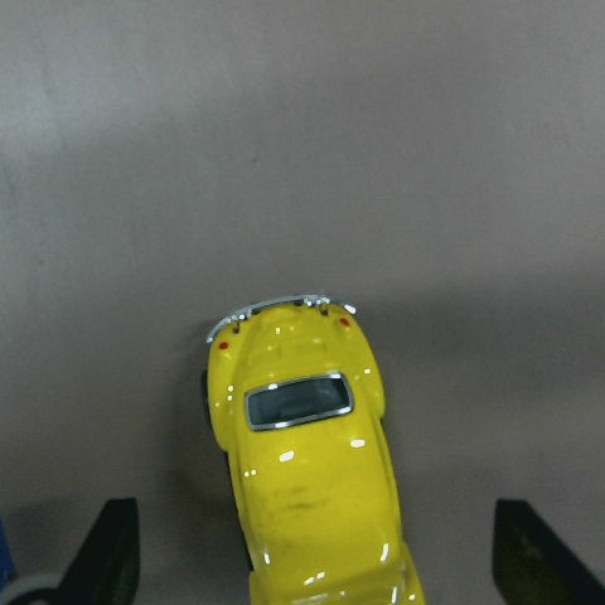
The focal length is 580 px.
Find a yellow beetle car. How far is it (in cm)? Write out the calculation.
Position in the image: (294, 400)
Edges: (231, 475), (386, 444)
Apparent size = √((386 − 231)² + (475 − 444)²) = 158 px
Physical size ≈ 3.9 cm
Distance from the camera = focal length × physical size / apparent size = 580 × 3.9 / 158 = 14.3 cm
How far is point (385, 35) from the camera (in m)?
0.163
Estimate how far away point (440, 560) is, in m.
0.180
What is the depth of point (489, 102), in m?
0.165
